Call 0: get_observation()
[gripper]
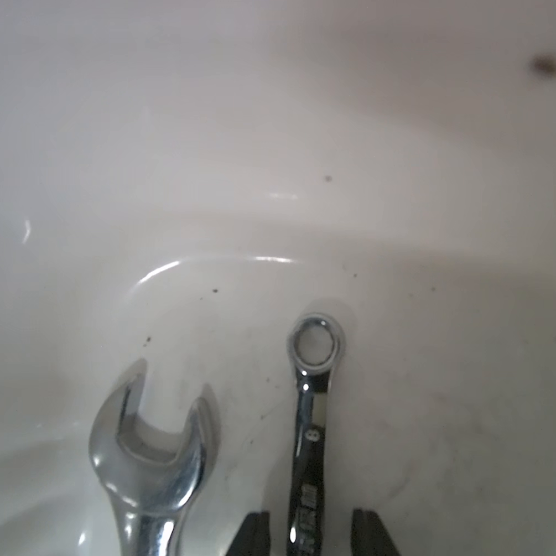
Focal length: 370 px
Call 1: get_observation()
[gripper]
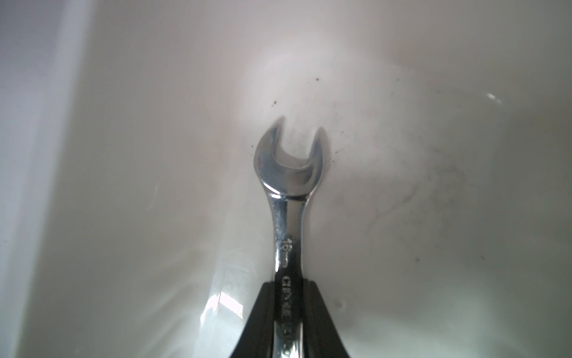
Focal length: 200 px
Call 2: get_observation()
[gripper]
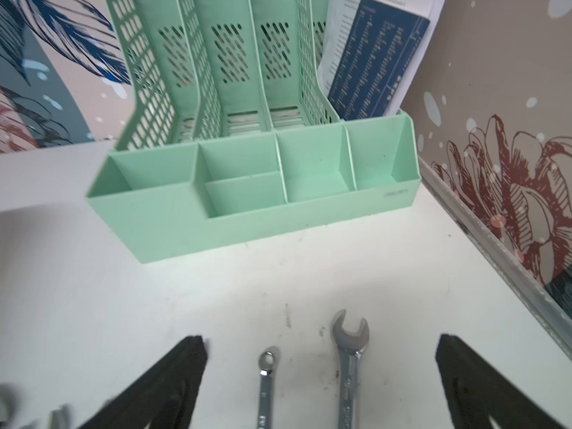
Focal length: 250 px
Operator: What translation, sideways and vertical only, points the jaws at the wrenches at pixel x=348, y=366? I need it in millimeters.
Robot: 25 millimeters to the right; 105 millimeters down.
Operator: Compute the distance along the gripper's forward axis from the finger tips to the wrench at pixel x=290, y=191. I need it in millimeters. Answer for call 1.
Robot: 18 millimeters.
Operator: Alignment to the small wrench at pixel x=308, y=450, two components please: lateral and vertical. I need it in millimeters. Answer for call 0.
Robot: 1 millimeter to the right; 19 millimeters up.
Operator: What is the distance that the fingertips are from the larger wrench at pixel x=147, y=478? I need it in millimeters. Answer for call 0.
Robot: 43 millimeters.
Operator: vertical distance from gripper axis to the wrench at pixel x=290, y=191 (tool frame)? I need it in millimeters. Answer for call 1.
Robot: 41 millimeters up.
